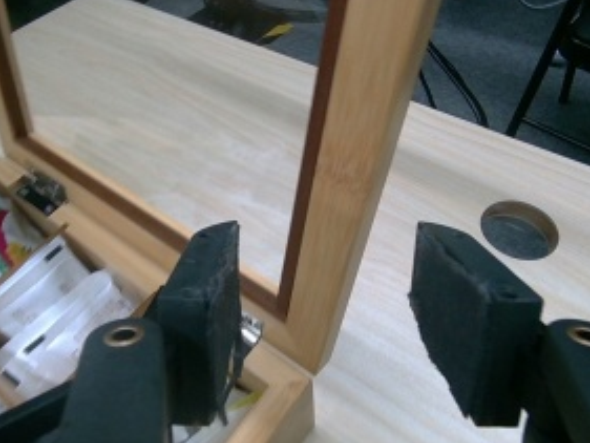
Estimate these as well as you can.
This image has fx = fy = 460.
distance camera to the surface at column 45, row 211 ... 242 millimetres
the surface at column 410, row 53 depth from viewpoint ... 106 millimetres
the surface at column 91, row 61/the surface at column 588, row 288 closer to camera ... the surface at column 91, row 61
